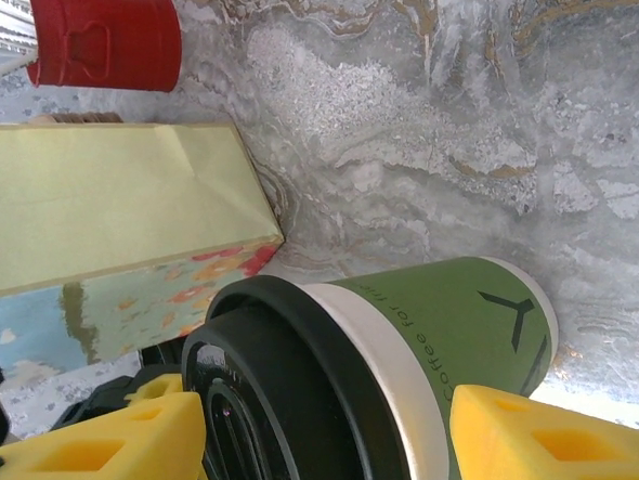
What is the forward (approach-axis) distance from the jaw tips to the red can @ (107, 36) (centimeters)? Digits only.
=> 32.1
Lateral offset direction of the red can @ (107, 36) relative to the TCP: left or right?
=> left
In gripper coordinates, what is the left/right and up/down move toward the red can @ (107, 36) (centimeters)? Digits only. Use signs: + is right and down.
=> -17.8, -8.2
